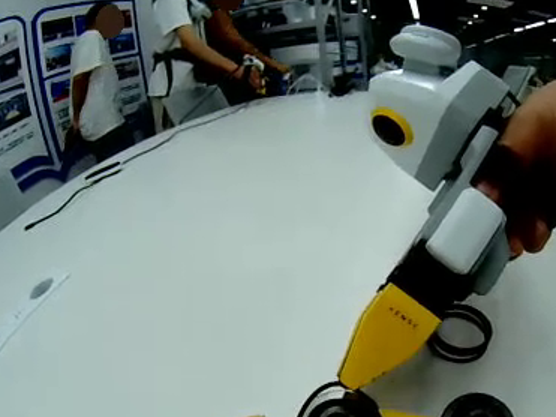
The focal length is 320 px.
In camera coordinates, the surface at (436, 252) has a depth of 109mm.
Measured in 3D, the distance from the surface at (54, 230) to the surface at (504, 390) is 677mm.
Relative to the camera, the surface at (75, 335) sits at a depth of 234mm.
In this image, the depth of the surface at (504, 390) is roughly 126mm.
distance from the surface at (75, 335) to the surface at (128, 212) is roughly 268mm
Of the surface at (54, 230) and the surface at (68, 416), the one farther from the camera is the surface at (54, 230).
